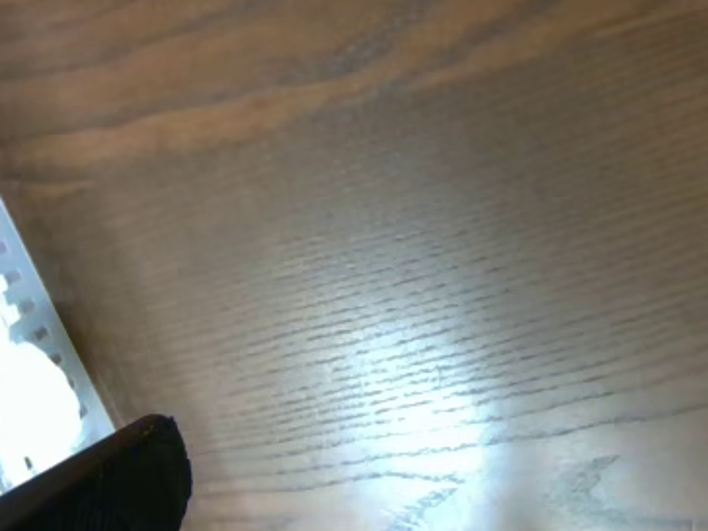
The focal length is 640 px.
the spot at pixel x=465, y=229 or the spot at pixel x=32, y=295 in front = The spot at pixel x=465, y=229.
nearest to cam (the spot at pixel x=77, y=473|the spot at pixel x=482, y=178) = The spot at pixel x=77, y=473.
the spot at pixel x=110, y=289 camera depth = 308 mm.
